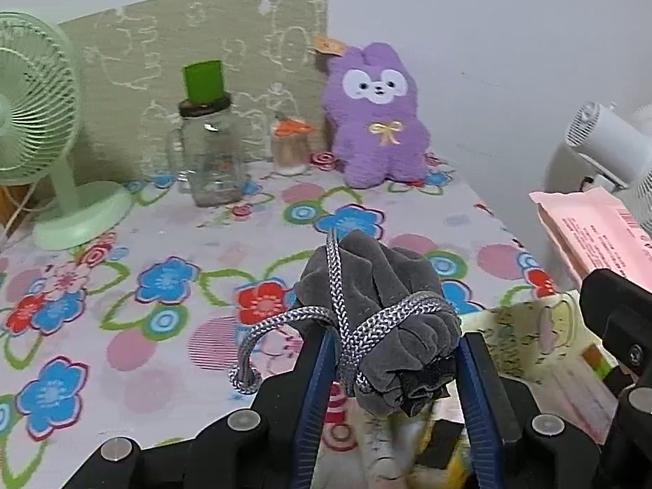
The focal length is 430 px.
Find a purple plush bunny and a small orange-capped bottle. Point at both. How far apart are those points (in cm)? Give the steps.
Purple plush bunny: pixel (377, 118), depth ≈ 57.4 cm
Small orange-capped bottle: pixel (293, 146), depth ≈ 60.4 cm
Difference across the image ≈ 12.6 cm
Depth difference = 60.4 - 57.4 = 3.0 cm
Distance = sqrt(difference across the image^2 + depth difference^2) = sqrt(12.6^2 + 3.0^2) = 13.0 cm
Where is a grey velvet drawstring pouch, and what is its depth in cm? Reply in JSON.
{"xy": [381, 300], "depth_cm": 12.8}
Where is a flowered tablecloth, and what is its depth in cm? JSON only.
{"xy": [107, 300], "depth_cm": 38.6}
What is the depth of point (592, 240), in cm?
14.0
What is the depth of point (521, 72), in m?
0.733
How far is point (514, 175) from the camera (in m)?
0.848
